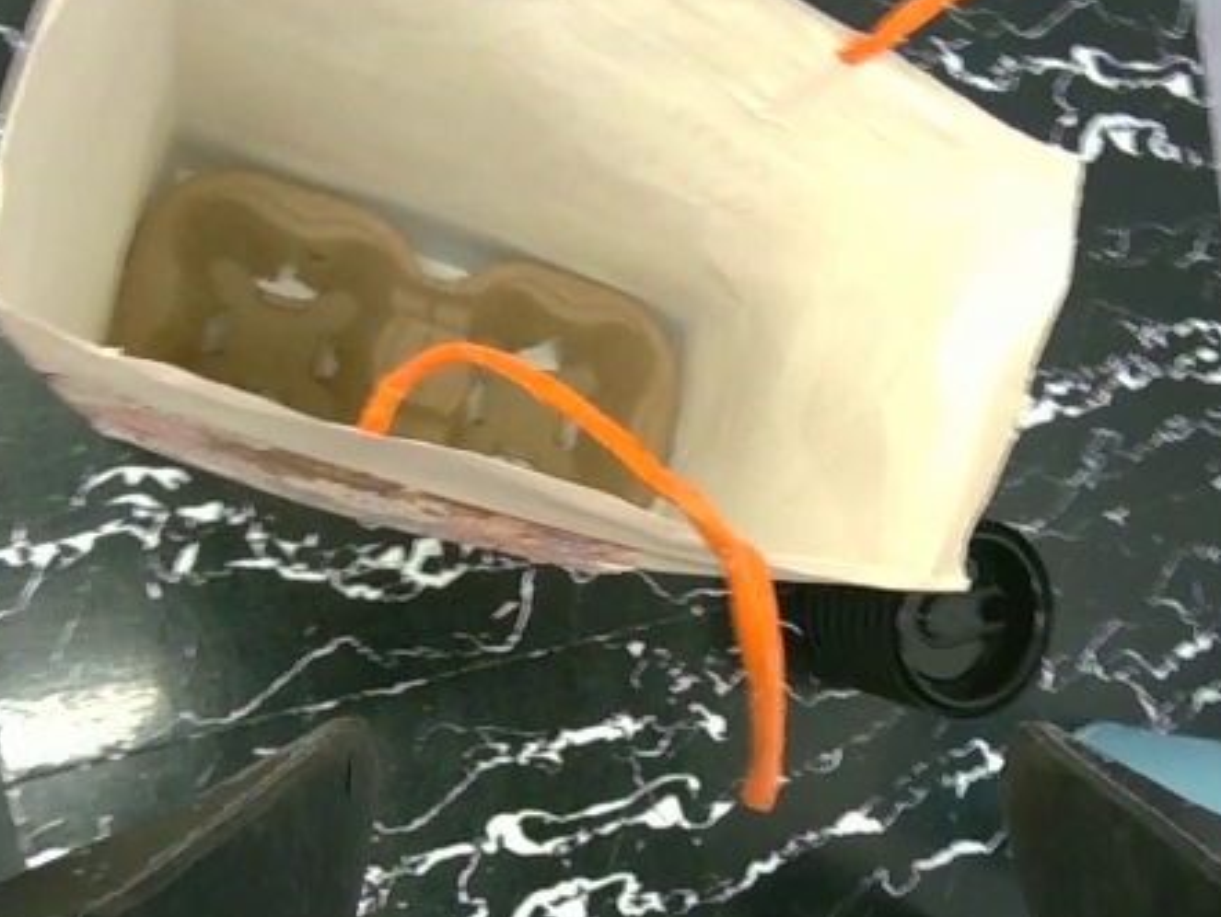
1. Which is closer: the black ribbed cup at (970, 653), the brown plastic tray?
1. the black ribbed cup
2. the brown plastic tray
2
